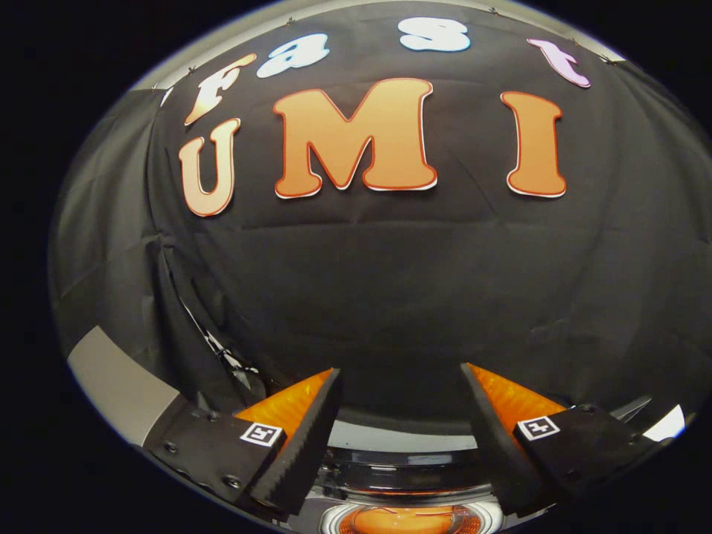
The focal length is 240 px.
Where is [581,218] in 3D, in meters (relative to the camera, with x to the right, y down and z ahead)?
(0.520, -0.141, 0.361)

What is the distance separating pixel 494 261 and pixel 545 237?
145 mm

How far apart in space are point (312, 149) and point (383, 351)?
62.6 centimetres

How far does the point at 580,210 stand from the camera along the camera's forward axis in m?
0.355

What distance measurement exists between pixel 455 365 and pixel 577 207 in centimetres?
59.8

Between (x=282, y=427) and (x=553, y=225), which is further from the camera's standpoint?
(x=553, y=225)

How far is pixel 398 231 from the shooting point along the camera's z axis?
0.498 metres

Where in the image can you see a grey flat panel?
[114,386]

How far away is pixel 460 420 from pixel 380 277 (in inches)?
31.15

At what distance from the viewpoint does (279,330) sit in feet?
2.398

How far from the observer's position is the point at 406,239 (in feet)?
1.642

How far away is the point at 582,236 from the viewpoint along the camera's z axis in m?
0.373

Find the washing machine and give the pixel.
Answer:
(403, 475)

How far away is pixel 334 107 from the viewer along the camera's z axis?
1.393 ft

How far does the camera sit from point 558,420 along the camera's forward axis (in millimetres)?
46

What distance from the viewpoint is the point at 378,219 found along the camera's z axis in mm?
500

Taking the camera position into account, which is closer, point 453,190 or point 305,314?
point 453,190

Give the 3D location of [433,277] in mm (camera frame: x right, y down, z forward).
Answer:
(172, 28, 515)

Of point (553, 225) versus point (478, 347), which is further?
point (478, 347)
